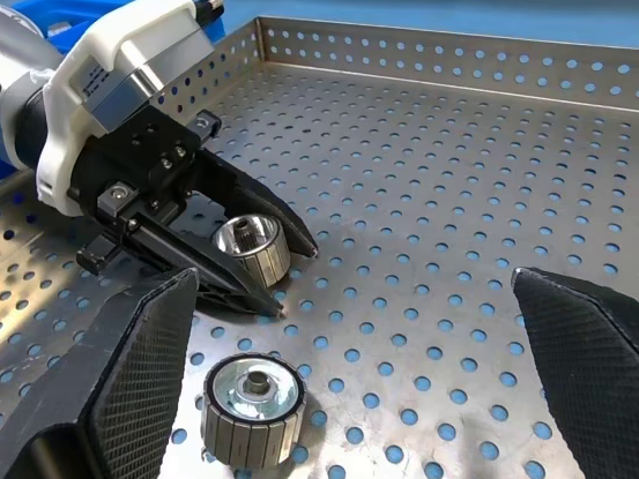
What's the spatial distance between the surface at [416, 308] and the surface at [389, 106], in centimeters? 18.1
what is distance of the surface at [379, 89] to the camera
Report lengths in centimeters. 35.1
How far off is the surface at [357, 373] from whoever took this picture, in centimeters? 18.0
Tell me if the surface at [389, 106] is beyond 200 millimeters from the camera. Yes
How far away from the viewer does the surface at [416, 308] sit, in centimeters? 20.1
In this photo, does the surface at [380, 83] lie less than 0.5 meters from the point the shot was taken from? Yes
